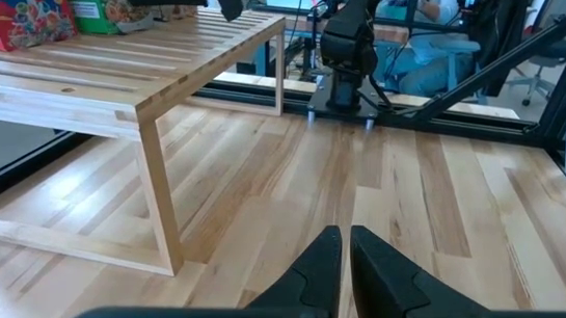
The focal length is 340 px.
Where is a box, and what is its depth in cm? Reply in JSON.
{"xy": [106, 16], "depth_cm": 34.0}
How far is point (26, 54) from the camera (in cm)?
28.6
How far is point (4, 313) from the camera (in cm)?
27.0
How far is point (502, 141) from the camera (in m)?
0.600
